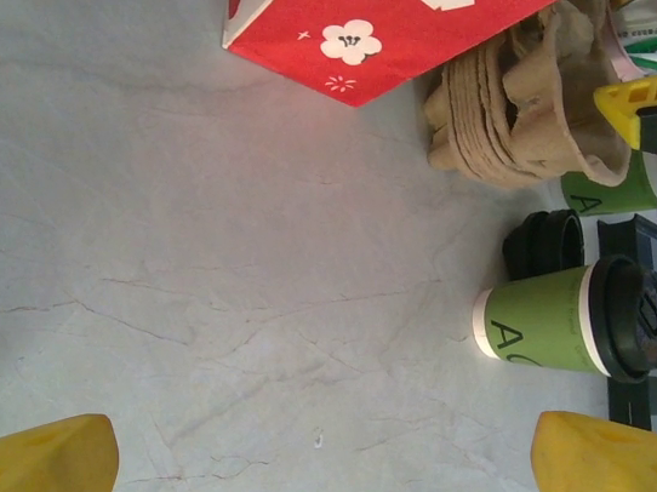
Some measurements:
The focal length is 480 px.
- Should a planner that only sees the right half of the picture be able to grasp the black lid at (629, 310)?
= yes
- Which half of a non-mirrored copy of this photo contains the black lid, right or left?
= right
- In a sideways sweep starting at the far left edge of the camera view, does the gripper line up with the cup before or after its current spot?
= after
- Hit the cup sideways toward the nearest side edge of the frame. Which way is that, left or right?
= right
